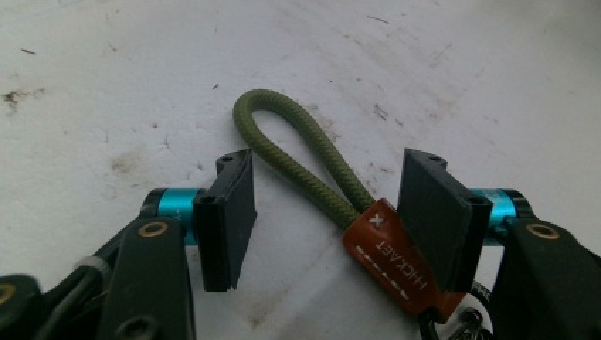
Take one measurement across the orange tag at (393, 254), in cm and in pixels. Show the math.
True size ≈ 3.7 cm
Endpoints: (359, 218), (448, 312)
Apparent size = √((448 − 359)² + (312 − 218)²) = 129 px
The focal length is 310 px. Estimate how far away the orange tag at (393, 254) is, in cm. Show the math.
Distance from the camera = focal length × true size / apparent size = 310 × 3.7 / 129 = 8.9 cm
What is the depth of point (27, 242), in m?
0.090
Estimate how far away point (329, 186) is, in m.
0.117
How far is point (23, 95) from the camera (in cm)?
11.4
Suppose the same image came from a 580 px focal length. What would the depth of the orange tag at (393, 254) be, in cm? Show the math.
Distance from the camera = focal length × true size / apparent size = 580 × 3.7 / 129 = 16.6 cm
